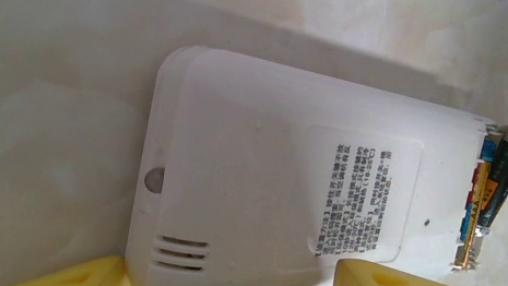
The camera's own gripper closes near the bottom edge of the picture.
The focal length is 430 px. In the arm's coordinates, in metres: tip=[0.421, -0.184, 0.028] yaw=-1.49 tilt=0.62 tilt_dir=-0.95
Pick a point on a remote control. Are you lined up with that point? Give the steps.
Remote control: pixel (291, 173)
Where the gripper would land if it went straight down: (232, 278)
Offset right in the picture ≈ 0.009 m
Offset up in the picture ≈ 0.024 m
Picture right, in the arm's axes = (cos(yaw), sin(yaw)) = (cos(-1.49), sin(-1.49)) = (0.081, -0.997)
Picture up, in the arm's axes = (-sin(yaw), cos(yaw)) = (0.997, 0.081)
Move = offset right × picture right + offset up × picture up = 0.009 × (0.081, -0.997) + 0.024 × (0.997, 0.081) = (0.025, -0.007) m
New position = tip + move = (0.421, -0.184) + (0.025, -0.007) = (0.446, -0.191) m
Length of the move = √(0.025² + (-0.007)²) = 0.026 m
Lined up (within 0.02 m)? 0.026 ≥ 0.02, so no
